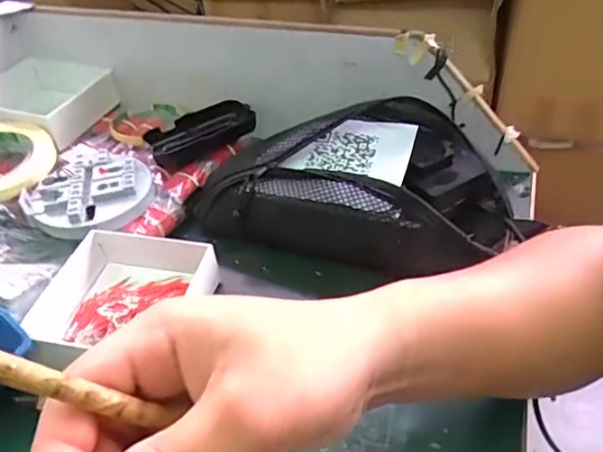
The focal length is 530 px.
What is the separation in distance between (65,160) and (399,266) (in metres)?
0.334

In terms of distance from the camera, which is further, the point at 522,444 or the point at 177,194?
the point at 177,194

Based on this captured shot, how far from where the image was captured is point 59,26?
0.613m

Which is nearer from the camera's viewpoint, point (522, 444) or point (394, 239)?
point (522, 444)

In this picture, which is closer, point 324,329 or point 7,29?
point 324,329

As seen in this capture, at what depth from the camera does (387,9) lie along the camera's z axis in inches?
47.45

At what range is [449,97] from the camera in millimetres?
496

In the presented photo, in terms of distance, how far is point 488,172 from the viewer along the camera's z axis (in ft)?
1.505

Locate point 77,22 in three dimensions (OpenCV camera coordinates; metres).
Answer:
(-0.252, -0.230, 0.610)

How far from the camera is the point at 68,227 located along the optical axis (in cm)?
45.3

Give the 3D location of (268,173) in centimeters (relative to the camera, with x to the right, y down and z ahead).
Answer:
(-2.8, -4.5, 45.6)

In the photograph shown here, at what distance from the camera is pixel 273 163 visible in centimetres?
46.3

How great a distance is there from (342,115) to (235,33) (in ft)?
0.482

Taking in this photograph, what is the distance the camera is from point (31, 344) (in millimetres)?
370

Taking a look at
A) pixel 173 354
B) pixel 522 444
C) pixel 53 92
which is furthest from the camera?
pixel 53 92

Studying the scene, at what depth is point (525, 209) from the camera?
1.650 ft

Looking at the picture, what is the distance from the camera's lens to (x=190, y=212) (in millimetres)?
498

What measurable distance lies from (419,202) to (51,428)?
0.289 m

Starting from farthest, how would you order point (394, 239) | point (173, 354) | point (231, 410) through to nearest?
point (394, 239) → point (173, 354) → point (231, 410)

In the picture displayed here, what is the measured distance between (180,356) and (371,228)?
0.253 metres

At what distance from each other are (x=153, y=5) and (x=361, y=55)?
1237 millimetres

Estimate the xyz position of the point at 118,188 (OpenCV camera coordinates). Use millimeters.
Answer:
(-161, -33, 476)

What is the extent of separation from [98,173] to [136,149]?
0.070 metres
